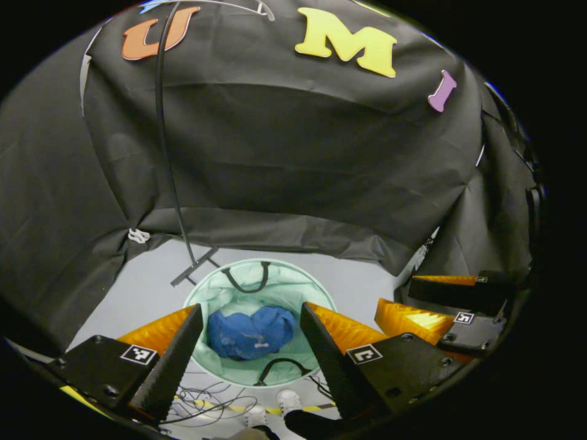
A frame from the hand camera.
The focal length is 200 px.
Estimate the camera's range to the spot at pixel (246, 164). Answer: around 60.3cm
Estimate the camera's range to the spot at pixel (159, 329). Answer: around 8.4cm
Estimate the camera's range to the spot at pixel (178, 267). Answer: around 72.1cm
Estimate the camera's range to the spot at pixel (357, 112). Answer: around 48.8cm
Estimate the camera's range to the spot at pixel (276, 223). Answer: around 83.2cm
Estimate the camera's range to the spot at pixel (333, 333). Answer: around 10.5cm
